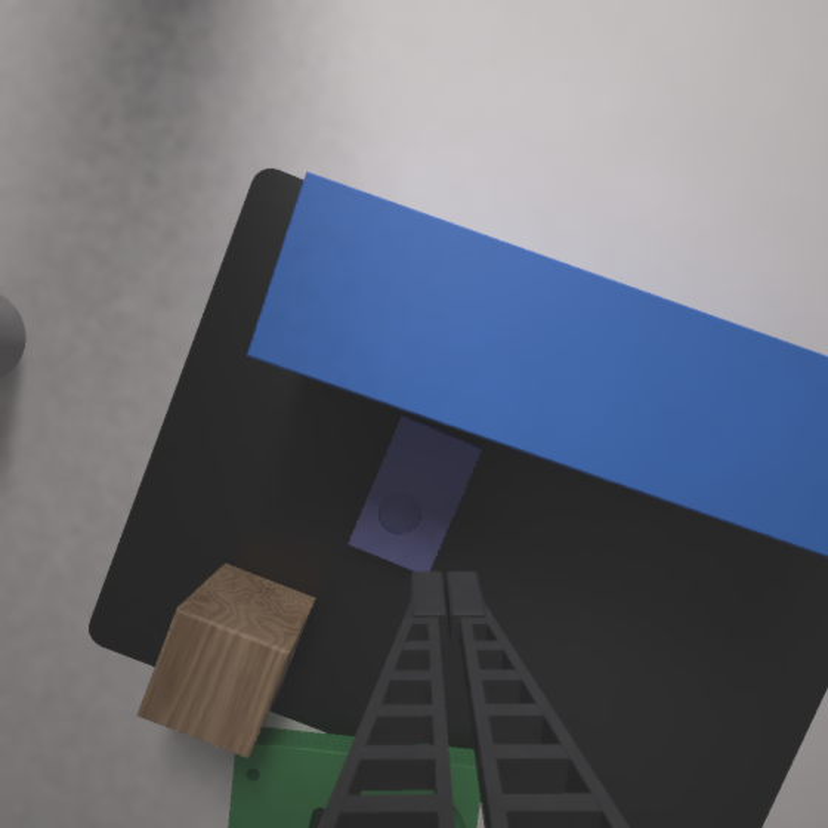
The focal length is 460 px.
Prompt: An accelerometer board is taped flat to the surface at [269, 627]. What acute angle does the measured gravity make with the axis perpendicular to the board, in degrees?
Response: Approx. 90°.

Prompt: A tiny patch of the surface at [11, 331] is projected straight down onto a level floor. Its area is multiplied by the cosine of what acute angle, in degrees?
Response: Approx. 86°.

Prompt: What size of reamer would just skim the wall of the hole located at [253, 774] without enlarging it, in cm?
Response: Approx. 0.7 cm.

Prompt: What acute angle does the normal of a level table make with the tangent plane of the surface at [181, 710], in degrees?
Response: Approx. 90°.

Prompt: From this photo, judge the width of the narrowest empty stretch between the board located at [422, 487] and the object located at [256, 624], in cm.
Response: Approx. 3.6 cm.

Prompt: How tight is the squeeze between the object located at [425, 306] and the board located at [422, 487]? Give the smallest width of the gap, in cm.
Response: Approx. 0.6 cm.

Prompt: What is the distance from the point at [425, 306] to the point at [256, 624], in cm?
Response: Approx. 15.3 cm.

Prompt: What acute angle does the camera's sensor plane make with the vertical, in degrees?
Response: Approx. 87°.

